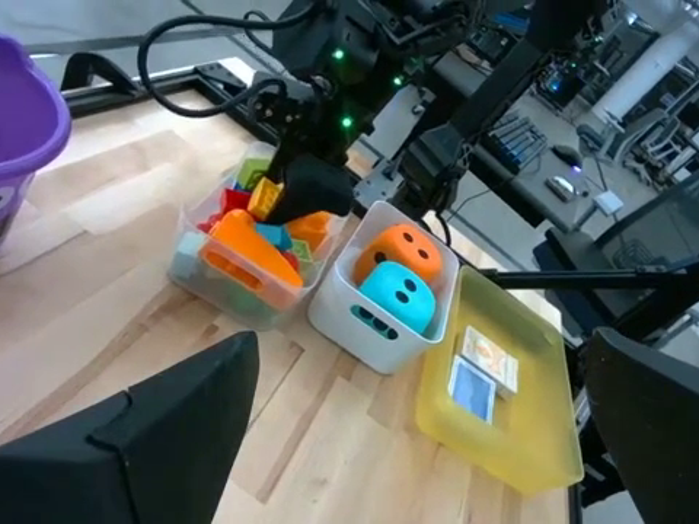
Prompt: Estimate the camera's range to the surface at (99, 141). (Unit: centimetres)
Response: about 54.4 cm

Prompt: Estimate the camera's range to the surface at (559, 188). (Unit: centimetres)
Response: about 117.7 cm

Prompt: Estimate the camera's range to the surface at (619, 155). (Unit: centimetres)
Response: about 431.9 cm

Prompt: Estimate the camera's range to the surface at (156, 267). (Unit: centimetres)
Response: about 46.7 cm

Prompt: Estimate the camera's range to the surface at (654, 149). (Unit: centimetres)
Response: about 420.8 cm

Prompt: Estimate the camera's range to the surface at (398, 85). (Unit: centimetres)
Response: about 43.2 cm

